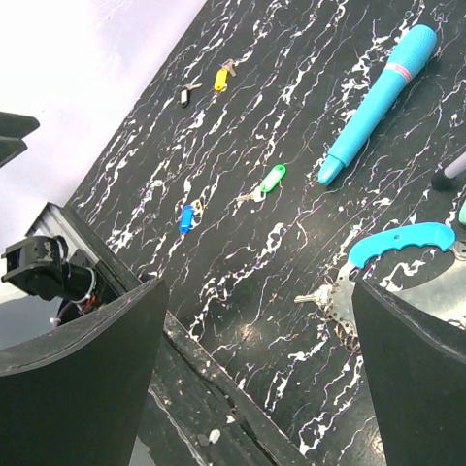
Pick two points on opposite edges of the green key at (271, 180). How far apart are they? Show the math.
Actual size ≈ 4.9 cm
Edge pixels: (262, 191), (284, 166)
Size in the image = √((284 - 262)² + (191 - 166)²) = 33 px
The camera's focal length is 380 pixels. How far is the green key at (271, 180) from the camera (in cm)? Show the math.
Depth = focal length × actual size / size in the image = 380 × 4.9 / 33 = 56.4 cm
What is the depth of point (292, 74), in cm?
62.7
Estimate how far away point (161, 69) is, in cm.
85.4
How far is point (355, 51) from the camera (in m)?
0.575
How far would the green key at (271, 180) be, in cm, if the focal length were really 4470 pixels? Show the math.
Depth = focal length × actual size / size in the image = 4470 × 4.9 / 33 = 663.7 cm
